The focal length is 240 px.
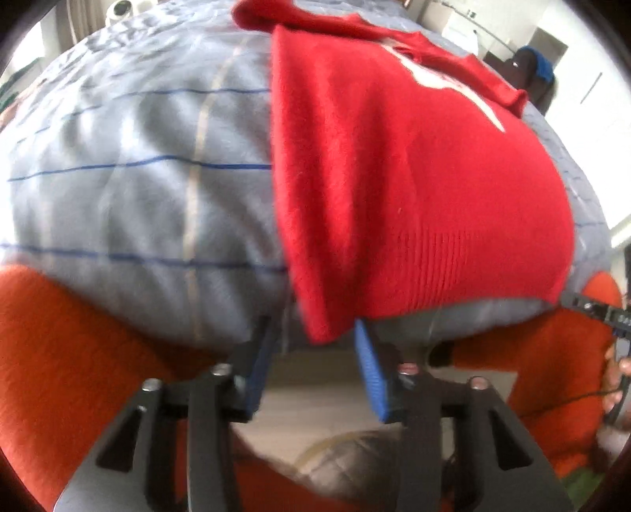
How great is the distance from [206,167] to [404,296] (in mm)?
122

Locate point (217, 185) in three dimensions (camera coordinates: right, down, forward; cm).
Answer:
(-4.6, -3.6, 10.6)

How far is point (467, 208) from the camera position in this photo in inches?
5.10

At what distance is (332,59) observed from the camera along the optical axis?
13.8 centimetres

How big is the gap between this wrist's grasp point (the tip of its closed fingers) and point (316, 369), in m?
0.464

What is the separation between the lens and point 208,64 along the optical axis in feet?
0.410

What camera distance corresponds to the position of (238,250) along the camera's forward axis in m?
0.107

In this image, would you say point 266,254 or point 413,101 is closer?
point 266,254

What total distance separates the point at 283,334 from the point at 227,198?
73 mm

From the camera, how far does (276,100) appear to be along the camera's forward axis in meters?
0.114

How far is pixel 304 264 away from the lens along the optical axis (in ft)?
0.357

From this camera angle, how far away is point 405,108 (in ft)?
0.441

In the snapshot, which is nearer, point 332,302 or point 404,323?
point 332,302

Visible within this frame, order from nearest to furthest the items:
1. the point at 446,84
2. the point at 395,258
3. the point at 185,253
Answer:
1. the point at 185,253
2. the point at 395,258
3. the point at 446,84

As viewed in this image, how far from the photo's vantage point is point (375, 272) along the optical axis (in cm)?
12.1

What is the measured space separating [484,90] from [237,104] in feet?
1.174

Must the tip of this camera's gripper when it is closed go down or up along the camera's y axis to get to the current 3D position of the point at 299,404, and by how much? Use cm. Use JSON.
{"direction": "down", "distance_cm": 30.0}

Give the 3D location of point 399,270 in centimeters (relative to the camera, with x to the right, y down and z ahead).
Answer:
(4.4, 0.5, 12.2)

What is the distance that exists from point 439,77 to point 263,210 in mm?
248

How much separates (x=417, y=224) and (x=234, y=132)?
4.32 inches

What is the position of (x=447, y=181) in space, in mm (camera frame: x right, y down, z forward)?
(83, -50, 131)

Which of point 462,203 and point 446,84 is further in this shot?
point 446,84

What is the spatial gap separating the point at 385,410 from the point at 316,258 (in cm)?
7.1

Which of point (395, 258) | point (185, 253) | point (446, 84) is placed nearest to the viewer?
point (185, 253)

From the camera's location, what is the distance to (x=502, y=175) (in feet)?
0.449

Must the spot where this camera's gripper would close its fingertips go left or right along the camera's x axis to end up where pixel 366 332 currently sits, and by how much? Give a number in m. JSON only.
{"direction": "right", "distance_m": 0.023}

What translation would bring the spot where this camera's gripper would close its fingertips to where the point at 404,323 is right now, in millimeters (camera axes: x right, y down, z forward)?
(55, 4, 8)
